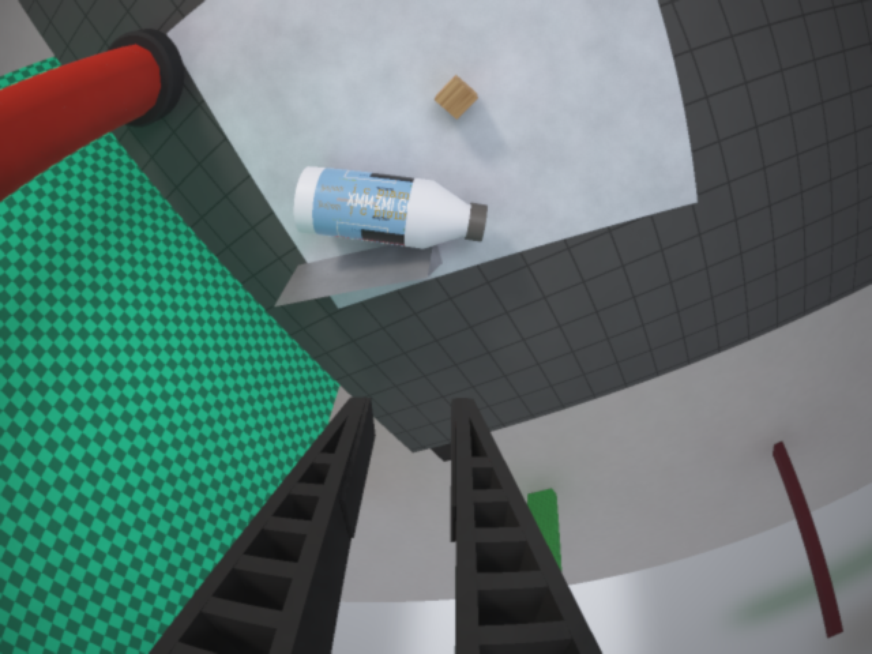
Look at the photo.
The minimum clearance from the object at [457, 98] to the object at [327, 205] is 2.1in.
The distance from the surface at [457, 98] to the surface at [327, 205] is 4.8in.
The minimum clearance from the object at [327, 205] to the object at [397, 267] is 0.3in.
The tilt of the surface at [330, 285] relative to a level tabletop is 90°.
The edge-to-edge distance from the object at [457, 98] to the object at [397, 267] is 4.4in.
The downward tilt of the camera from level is 49°.
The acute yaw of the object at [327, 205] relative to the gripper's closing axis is 9°.
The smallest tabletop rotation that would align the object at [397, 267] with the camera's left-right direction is 15°.
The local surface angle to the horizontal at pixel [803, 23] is 0°.
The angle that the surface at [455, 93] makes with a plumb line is 89°.
